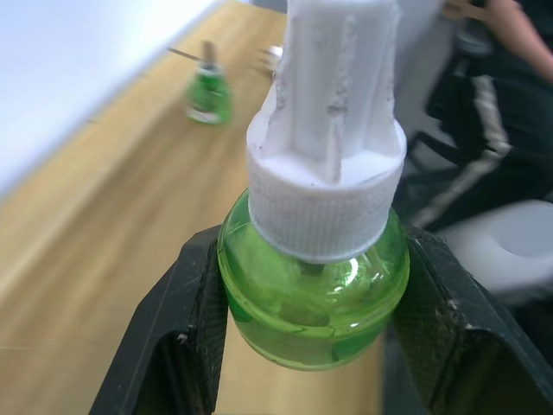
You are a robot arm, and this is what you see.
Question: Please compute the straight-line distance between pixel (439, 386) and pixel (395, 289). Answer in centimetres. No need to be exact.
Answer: Around 2 cm, point to point.

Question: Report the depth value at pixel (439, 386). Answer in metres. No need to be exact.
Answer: It's 0.06 m away.

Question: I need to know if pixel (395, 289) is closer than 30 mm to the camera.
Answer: no

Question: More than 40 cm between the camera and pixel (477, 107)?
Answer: yes

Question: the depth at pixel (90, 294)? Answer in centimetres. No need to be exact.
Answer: That's 20 cm.

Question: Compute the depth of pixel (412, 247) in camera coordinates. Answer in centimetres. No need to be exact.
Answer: The camera is 7 cm from pixel (412, 247).

